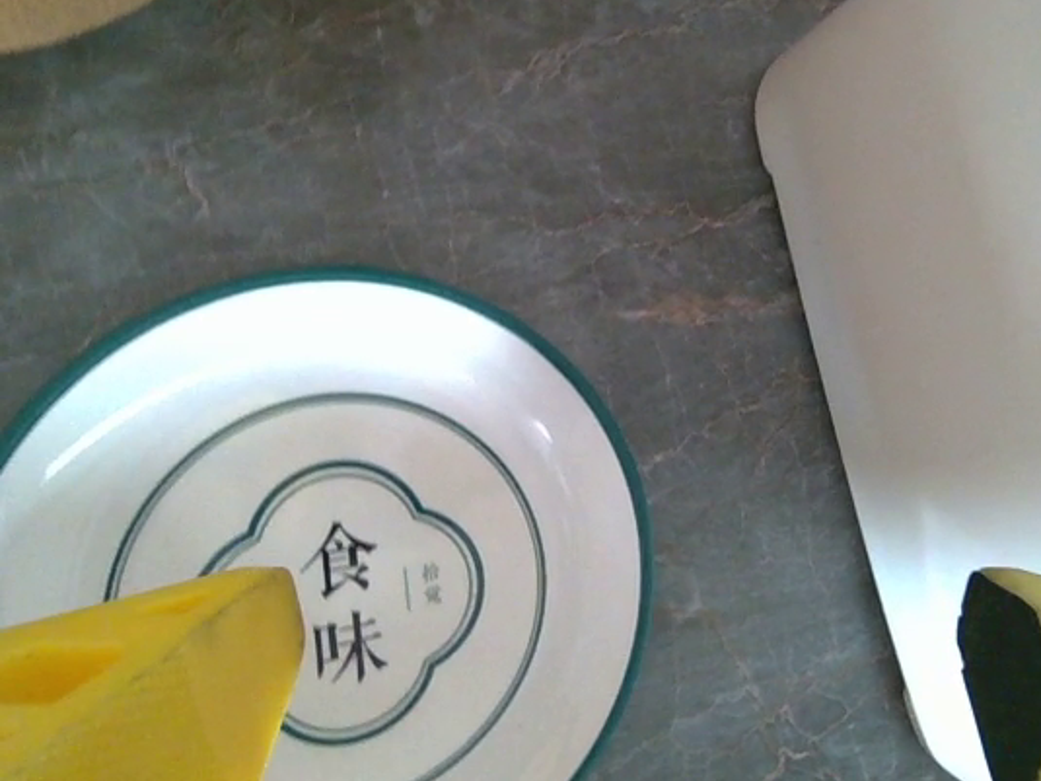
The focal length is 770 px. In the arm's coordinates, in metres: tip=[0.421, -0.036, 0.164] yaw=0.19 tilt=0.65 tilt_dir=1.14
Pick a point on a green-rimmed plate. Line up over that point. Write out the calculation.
Green-rimmed plate: at (333, 519)
Spot straight below the gripper: (435, 477)
Gap right in the image ≈ -0.029 m
Gap up in the image ≈ -0.011 m
Image right, in the arm's axes = (cos(yaw), sin(yaw)) = (cos(0.19), sin(0.19)) = (0.982, 0.189)
Image up, in the arm's axes = (-sin(yaw), cos(yaw)) = (-0.189, 0.982)
Move = gap right · image right + gap up · image up = -0.029 · (0.982, 0.189) + (-0.011) · (-0.189, 0.982) = (-0.026, -0.016) m
Target = tip + move = (0.421, -0.036) + (-0.026, -0.016) = (0.395, -0.052) m
Length of the move = √((-0.026)² + (-0.016)²) = 0.031 m
Lined up before moving (within 0.02 m)? 0.031 ≥ 0.02, so no
